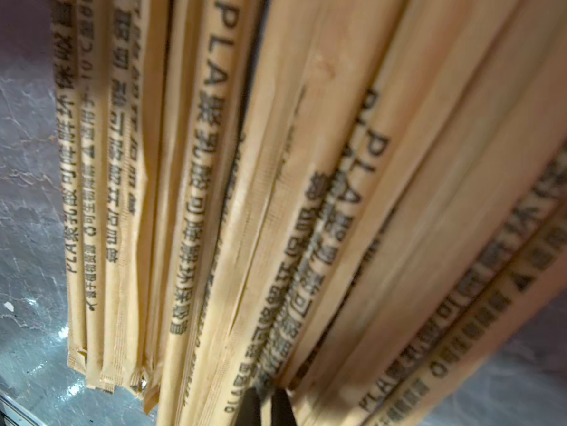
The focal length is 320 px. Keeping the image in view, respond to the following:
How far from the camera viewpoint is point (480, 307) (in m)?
0.069

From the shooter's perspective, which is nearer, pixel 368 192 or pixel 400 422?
pixel 368 192

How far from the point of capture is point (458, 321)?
73mm

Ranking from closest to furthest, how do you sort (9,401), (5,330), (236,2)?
(236,2)
(5,330)
(9,401)

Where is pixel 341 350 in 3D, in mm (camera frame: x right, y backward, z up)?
(15, -85, -34)

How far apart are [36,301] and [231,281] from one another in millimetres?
133

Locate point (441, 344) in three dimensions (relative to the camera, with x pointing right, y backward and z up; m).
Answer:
(0.037, -0.076, -0.029)

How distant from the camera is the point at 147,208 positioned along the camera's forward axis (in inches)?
3.42

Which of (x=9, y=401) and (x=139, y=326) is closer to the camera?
(x=139, y=326)

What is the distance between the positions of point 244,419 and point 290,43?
8.2cm

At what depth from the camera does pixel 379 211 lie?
66 millimetres

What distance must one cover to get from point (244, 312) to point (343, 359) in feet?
0.097

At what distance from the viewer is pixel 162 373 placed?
0.119 meters

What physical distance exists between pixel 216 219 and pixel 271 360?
0.041 m

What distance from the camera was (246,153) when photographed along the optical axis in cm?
7.5

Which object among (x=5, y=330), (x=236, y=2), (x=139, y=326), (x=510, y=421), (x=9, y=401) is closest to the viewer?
(x=236, y=2)

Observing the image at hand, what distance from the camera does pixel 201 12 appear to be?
0.213 ft

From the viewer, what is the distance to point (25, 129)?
0.367ft

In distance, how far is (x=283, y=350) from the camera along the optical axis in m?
0.087

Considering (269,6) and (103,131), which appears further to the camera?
(103,131)

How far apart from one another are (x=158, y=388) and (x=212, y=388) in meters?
0.031

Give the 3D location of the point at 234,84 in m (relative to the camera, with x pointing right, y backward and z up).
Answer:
(-0.011, -0.070, 0.026)
